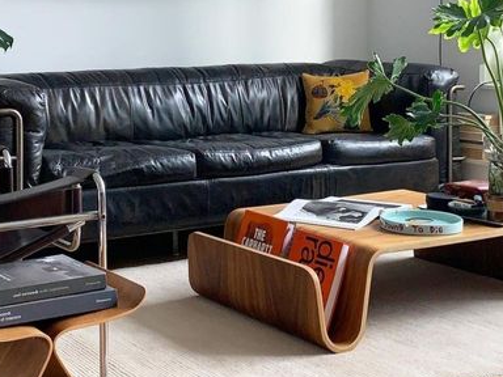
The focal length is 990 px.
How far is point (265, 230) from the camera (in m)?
3.40
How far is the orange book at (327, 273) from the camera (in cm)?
310.9
